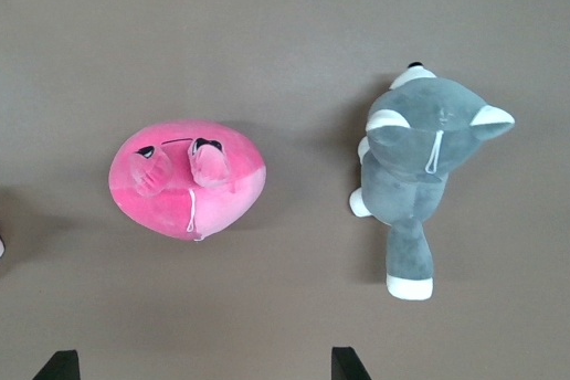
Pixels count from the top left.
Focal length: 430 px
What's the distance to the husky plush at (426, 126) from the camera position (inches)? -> 16.5 inches.
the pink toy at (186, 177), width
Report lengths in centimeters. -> 16.7 centimeters.
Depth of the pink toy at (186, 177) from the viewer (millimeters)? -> 447 millimeters.
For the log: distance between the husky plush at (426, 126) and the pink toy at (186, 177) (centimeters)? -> 24.7 centimeters.
